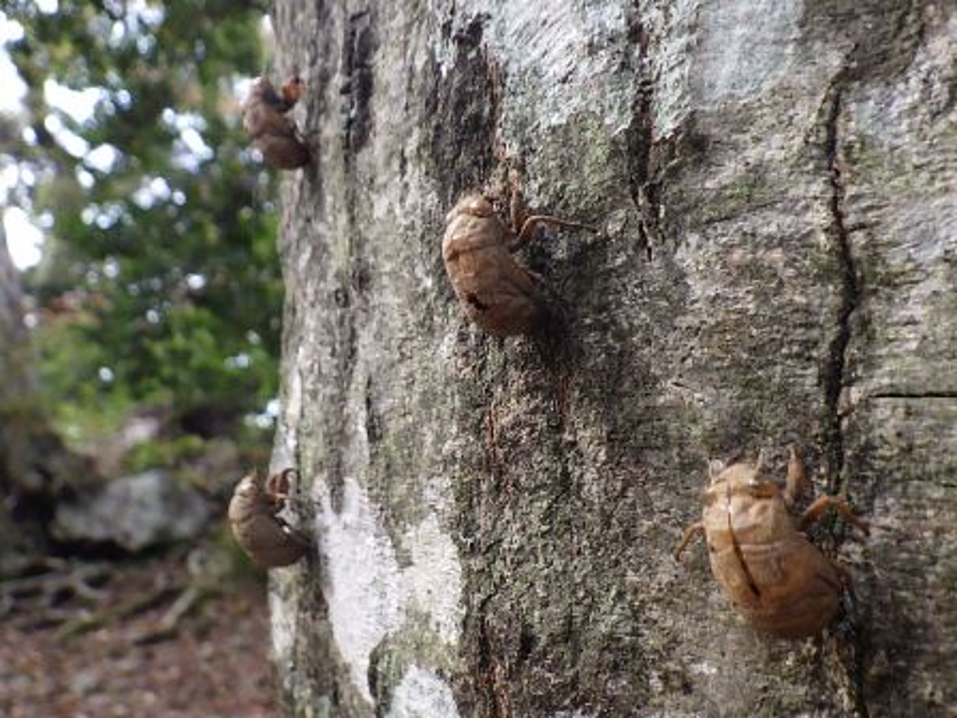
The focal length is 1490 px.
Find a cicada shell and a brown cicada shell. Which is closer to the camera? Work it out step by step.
Cicada shell: pixel (265, 520), depth ≈ 36.4 cm
Brown cicada shell: pixel (770, 550), depth ≈ 24.1 cm
Depths: 24.1 < 36.4
Closer to the camera: brown cicada shell
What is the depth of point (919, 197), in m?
0.24
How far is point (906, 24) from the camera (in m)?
0.24
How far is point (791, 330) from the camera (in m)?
0.25
